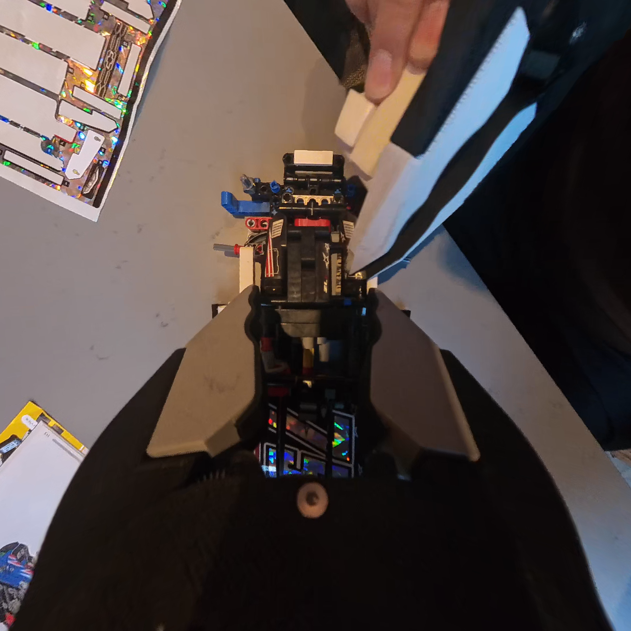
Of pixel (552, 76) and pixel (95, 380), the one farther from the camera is pixel (95, 380).
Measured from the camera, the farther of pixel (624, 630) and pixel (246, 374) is pixel (624, 630).
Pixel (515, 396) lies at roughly 20.1 cm from the camera.
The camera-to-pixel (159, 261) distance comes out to 19.8 cm.
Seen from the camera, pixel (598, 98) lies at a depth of 22.0 cm.
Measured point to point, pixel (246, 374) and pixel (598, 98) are 35.2 cm apart.
